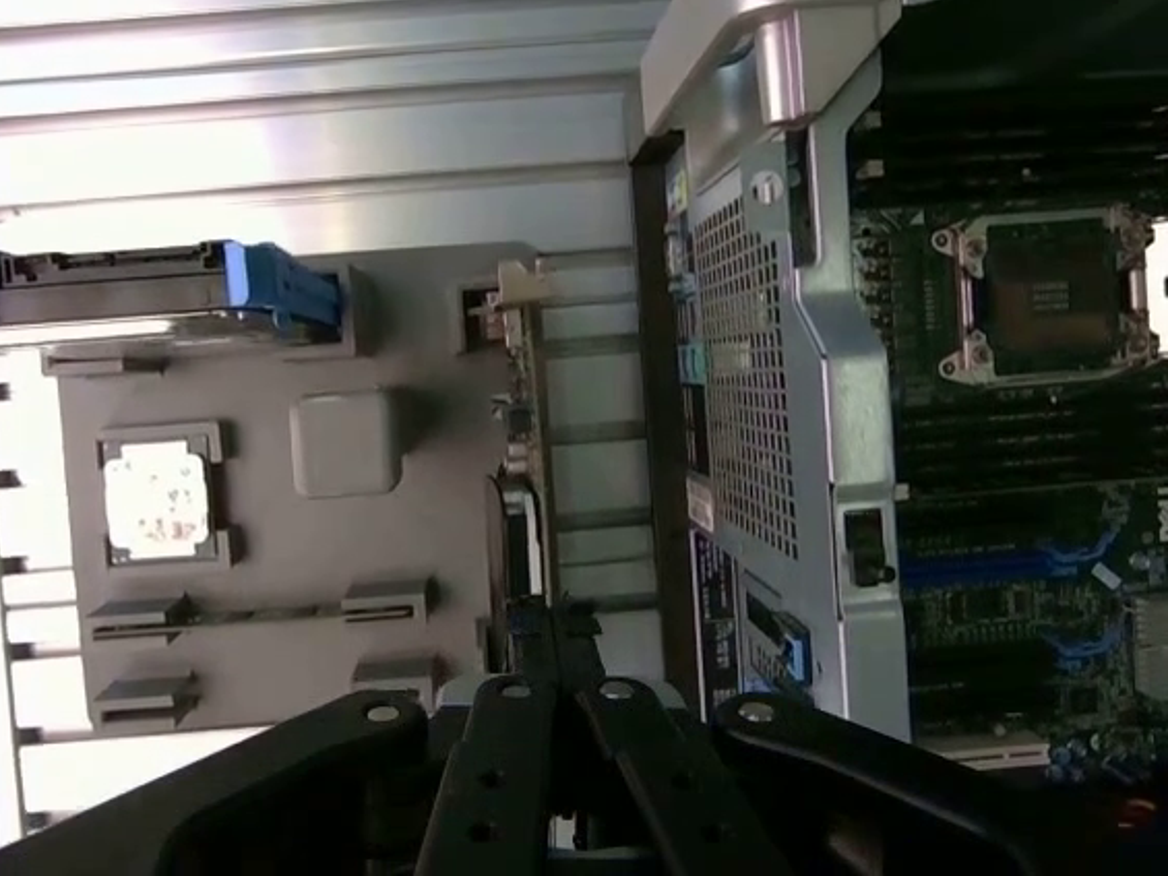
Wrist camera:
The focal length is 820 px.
**how wide is the CPU socket located at <1051, 282>, more than 0.1m? (yes/no)**
No.

**From this vantage point, how far off is the CPU socket located at <1051, 282>, in m?**
0.352m.

**What's the 3D distance the motherboard located at <1005, 213> to the CPU socket located at <1051, 282>, in m?**
0.036m.

**Tell me the distance between the camera and the motherboard located at <1005, 213>. Report lengths in m.**
0.352m.

